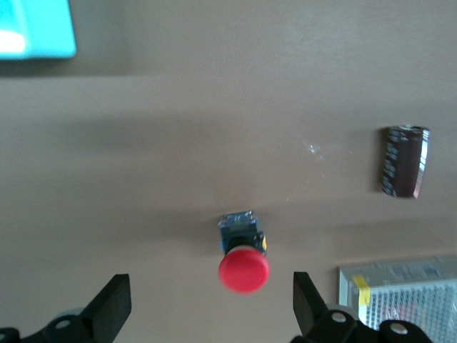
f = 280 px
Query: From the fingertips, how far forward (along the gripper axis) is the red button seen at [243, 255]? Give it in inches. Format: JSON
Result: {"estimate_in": 1.7}
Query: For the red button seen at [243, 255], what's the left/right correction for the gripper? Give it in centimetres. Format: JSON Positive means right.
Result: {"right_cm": 2.0}
